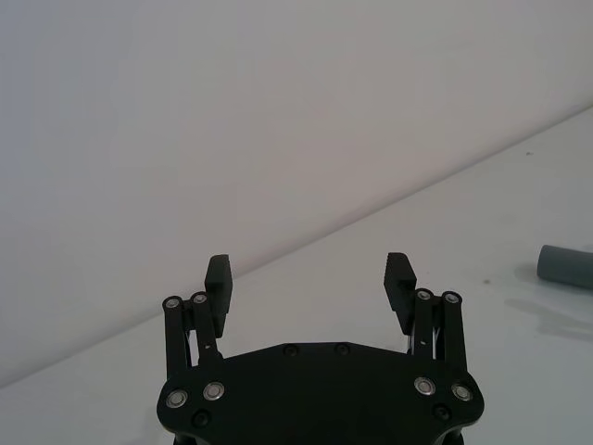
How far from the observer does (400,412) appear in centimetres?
9.0

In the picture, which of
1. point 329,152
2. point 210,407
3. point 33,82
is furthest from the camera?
point 329,152

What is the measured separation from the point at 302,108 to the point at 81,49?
20.0cm

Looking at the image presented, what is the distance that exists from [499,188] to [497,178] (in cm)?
2.4

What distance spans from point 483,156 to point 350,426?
0.533 metres

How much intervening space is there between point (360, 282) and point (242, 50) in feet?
0.804

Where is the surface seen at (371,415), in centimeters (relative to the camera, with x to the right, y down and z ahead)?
(1.9, 4.8, 9.0)

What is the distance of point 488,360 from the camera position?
0.854 ft

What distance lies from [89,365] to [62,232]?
13.1 centimetres

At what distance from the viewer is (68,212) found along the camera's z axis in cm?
31.6

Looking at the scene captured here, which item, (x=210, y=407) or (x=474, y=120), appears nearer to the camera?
(x=210, y=407)

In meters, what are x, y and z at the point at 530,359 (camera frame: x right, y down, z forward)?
(0.165, 0.095, 0.253)

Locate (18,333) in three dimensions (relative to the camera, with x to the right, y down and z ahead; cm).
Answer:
(-26.0, 10.2, 33.8)

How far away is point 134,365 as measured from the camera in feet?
1.098

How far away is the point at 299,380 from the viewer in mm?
99

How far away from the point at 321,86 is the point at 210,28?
5.00 inches

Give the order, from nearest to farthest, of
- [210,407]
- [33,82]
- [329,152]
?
[210,407] < [33,82] < [329,152]

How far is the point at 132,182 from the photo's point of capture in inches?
12.88

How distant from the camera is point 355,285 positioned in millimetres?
368

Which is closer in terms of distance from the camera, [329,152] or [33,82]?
[33,82]

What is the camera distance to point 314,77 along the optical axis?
37.0cm

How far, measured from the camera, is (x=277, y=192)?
0.404 m

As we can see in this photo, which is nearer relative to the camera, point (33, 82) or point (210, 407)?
point (210, 407)
